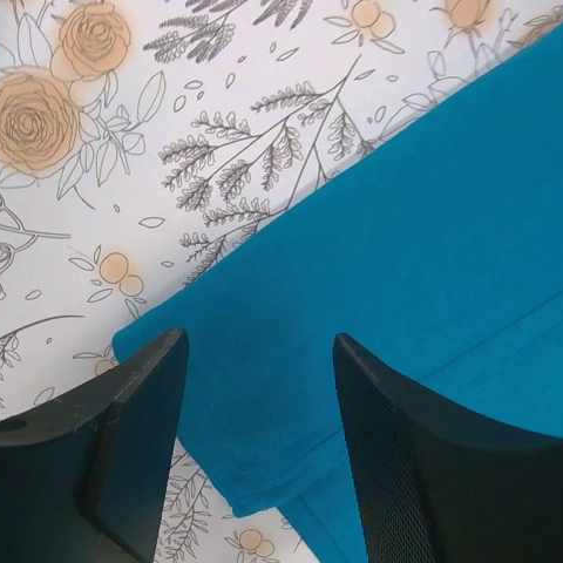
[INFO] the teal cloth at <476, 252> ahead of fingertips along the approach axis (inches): 1.7
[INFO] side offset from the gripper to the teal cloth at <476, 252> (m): 0.086 to the right
